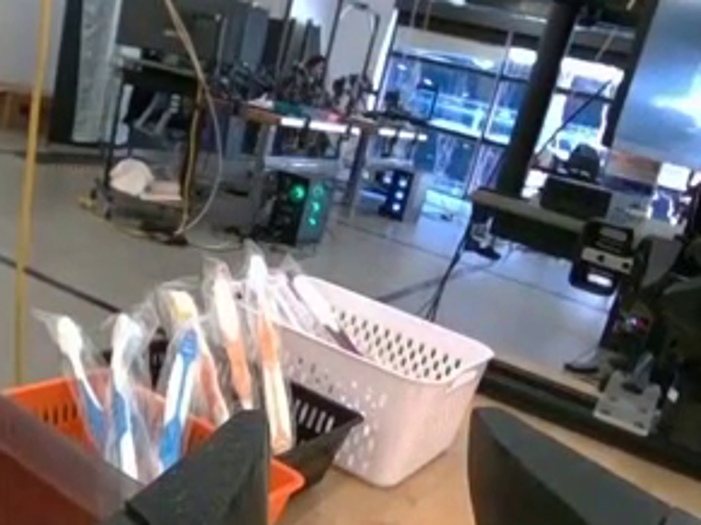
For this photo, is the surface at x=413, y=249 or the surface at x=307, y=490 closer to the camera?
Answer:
The surface at x=307, y=490.
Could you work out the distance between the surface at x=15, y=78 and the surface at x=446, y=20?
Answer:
About 3.45 meters.
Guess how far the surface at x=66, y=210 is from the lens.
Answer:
About 4.63 meters.
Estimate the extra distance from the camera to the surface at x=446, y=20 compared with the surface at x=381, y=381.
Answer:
About 5.48 meters.
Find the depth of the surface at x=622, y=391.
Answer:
About 0.83 meters.
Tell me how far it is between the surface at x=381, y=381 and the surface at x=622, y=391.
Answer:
About 0.41 meters.
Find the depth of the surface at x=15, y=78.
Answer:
About 6.20 meters.
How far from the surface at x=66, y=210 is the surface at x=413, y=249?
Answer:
About 2.27 meters.
